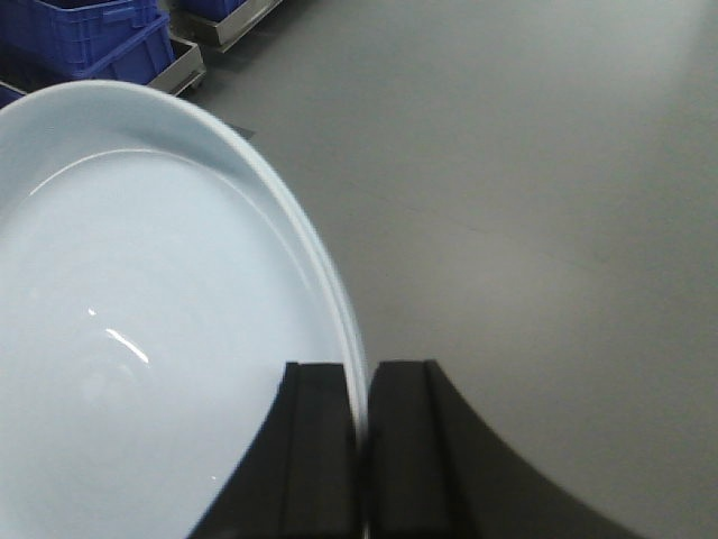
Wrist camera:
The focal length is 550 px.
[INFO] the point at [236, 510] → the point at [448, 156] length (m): 1.7
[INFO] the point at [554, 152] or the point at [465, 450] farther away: point at [554, 152]
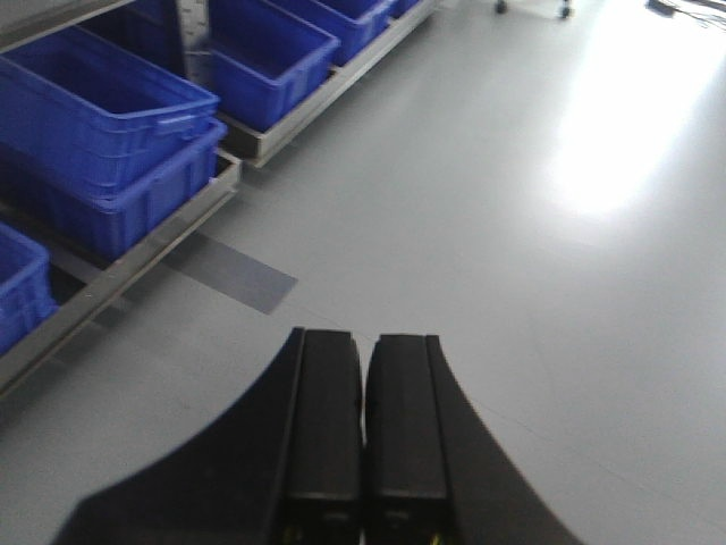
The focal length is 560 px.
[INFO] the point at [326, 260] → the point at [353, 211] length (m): 0.2
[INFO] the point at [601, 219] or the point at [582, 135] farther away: point at [582, 135]
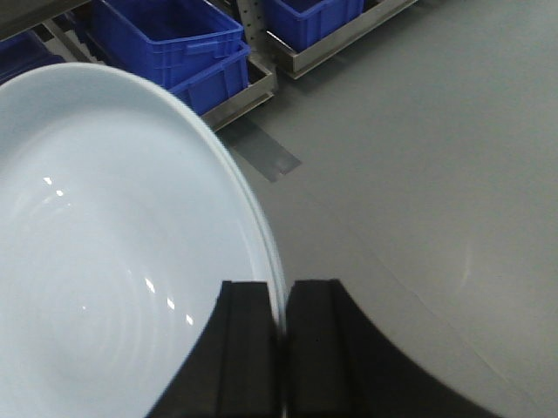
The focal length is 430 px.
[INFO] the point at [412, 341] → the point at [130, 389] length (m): 1.1
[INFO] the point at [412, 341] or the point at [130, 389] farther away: point at [412, 341]
